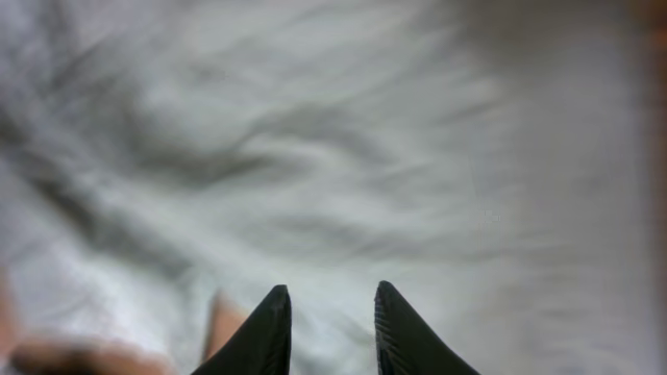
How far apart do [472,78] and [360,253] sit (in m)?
0.127

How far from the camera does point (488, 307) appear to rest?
211mm

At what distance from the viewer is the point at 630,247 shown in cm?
16.7

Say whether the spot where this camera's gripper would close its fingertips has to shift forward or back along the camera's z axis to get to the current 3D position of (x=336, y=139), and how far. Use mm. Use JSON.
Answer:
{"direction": "forward", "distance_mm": 101}

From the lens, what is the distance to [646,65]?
13.4cm

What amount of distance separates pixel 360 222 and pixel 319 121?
0.069 metres

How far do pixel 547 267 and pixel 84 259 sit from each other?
1.378ft

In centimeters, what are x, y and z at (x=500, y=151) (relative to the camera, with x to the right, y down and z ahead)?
(8.5, -1.7, 16.8)

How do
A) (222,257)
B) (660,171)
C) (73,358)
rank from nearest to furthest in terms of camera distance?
1. (660,171)
2. (222,257)
3. (73,358)

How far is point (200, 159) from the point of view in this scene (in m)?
0.238

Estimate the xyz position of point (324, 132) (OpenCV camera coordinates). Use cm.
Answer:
(-0.3, -3.1, 19.6)

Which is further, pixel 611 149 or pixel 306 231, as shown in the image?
pixel 306 231

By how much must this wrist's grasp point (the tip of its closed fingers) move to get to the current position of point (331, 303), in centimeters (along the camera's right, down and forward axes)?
(0.1, 5.5, 16.2)

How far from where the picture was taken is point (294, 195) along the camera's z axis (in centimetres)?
22.3

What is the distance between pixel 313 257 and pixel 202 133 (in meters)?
0.115

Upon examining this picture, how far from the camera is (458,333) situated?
22.8 centimetres

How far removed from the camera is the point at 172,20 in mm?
198

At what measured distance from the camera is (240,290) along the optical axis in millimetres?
288

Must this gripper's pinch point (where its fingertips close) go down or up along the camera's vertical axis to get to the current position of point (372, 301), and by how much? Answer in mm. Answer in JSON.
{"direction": "down", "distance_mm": 48}

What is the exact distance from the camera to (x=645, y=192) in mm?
154

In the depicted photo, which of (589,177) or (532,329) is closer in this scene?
(589,177)

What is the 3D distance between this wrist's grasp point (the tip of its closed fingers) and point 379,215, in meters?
0.119

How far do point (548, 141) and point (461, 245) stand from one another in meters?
0.074

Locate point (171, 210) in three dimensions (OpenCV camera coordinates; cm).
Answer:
(-12.9, 2.0, 27.3)

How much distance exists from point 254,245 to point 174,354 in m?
0.226

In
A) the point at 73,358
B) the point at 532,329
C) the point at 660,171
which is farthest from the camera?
the point at 73,358

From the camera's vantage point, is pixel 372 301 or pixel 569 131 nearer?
pixel 569 131
